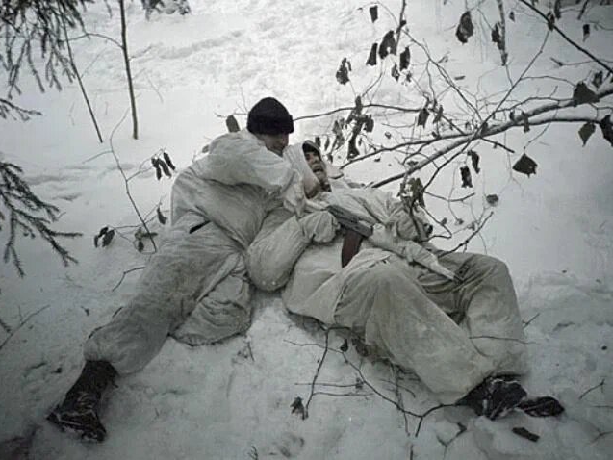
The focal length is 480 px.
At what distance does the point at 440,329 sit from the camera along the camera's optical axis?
2119 millimetres

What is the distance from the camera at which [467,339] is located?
6.97 feet

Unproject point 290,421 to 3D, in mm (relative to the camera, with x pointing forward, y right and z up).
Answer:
(2106, -72, -849)

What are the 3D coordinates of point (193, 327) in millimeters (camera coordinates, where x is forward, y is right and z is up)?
(2459, -580, -504)

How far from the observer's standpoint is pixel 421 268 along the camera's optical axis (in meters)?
2.52

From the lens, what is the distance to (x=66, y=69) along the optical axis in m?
2.83

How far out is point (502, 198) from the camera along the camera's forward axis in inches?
138

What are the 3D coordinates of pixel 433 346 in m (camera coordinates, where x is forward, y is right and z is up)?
(2.09, 0.56, -0.52)

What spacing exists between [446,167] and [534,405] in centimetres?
223

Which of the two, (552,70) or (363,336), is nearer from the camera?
(363,336)

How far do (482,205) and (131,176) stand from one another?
2.73 meters

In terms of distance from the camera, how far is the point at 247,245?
2.87 metres

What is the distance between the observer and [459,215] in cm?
341

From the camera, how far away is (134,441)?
2019mm

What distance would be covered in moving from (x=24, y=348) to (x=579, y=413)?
8.63 ft

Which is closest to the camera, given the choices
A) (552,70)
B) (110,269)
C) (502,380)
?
(502,380)

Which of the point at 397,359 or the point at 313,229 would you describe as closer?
the point at 397,359

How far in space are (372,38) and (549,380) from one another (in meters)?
4.54

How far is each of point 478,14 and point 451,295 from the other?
455 centimetres

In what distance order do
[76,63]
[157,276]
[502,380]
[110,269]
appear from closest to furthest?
[502,380]
[157,276]
[110,269]
[76,63]

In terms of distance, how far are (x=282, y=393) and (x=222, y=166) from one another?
1.35 metres

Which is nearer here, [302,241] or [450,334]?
[450,334]

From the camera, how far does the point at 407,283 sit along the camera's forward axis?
85.1 inches
